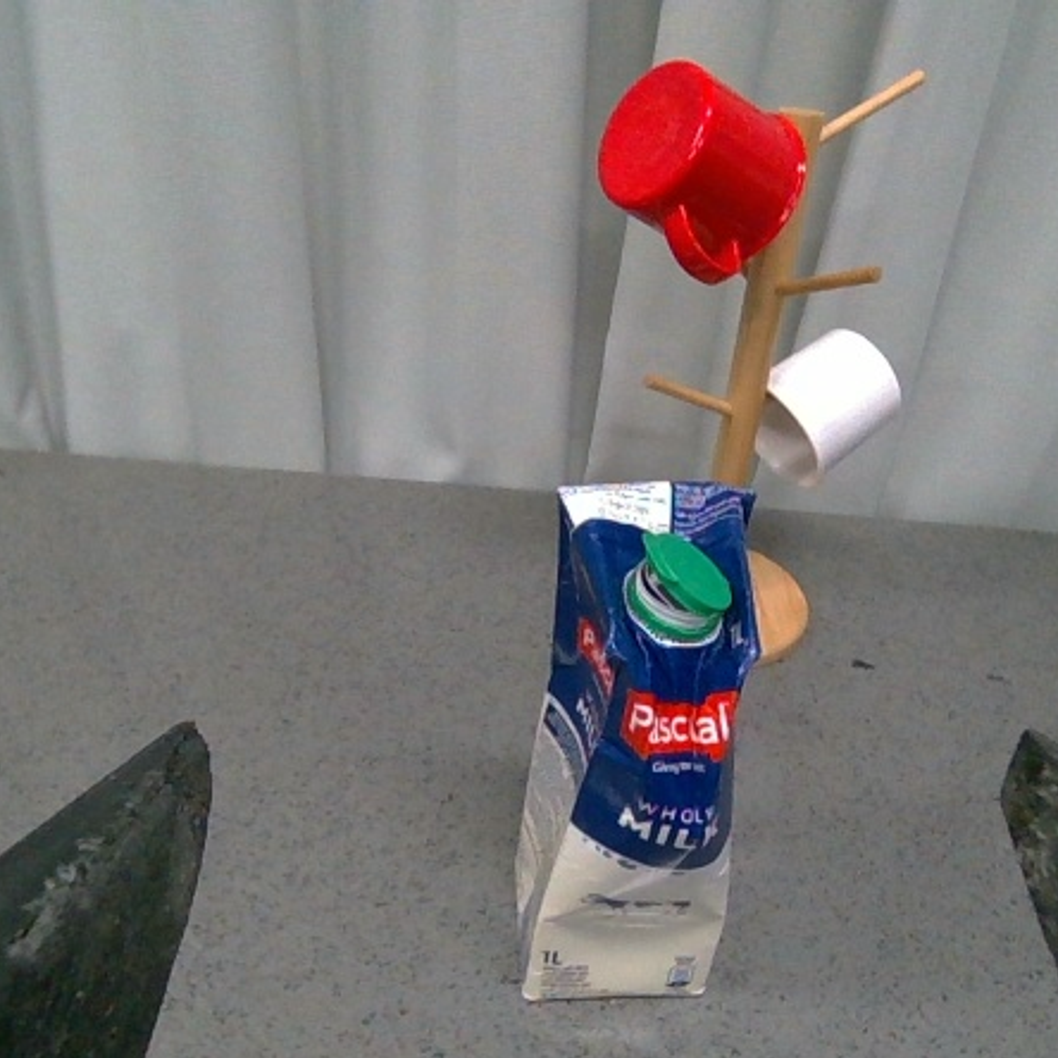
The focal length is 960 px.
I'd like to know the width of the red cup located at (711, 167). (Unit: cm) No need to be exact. Approximately 7 centimetres.
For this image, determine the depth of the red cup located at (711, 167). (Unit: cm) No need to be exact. About 41 centimetres.
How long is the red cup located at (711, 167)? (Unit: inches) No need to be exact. Looks like 4 inches.
